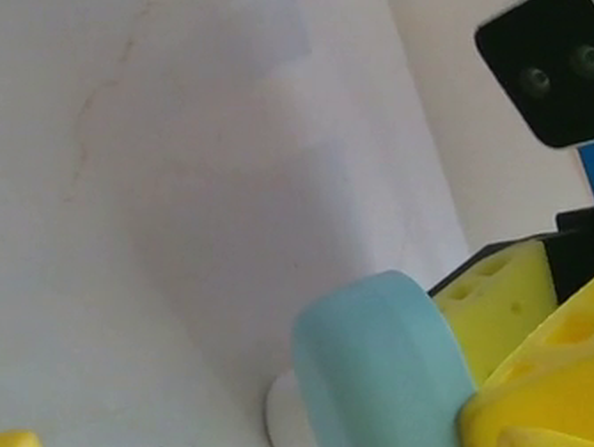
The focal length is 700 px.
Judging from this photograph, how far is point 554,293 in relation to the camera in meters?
0.183

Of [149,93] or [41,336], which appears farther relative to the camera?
[149,93]

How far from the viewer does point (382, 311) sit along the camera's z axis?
0.428 feet

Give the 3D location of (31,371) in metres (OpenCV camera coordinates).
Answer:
(-0.066, 0.037, 0.169)

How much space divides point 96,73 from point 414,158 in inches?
16.62

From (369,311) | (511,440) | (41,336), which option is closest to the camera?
(511,440)

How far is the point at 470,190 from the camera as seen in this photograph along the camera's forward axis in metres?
0.771

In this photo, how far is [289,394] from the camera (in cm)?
25.9

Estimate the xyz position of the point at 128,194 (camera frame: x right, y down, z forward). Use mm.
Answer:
(-56, -10, 228)

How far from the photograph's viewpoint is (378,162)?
51.5 centimetres

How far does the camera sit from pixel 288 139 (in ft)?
1.213

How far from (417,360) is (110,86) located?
0.519ft

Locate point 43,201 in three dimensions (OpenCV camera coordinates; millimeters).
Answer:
(-71, -6, 191)

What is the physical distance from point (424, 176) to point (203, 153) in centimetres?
38.8

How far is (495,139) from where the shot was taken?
0.765 metres

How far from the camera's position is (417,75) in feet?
2.622

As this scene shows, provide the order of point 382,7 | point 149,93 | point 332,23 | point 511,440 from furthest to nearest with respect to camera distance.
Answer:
point 382,7 > point 332,23 > point 149,93 > point 511,440

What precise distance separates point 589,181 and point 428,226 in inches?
9.53

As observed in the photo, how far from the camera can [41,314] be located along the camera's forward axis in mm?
179

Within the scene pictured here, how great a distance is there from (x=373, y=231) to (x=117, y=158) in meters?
0.248

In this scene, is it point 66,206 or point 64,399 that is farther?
point 66,206

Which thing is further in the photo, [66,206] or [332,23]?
[332,23]

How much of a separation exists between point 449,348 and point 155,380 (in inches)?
4.41
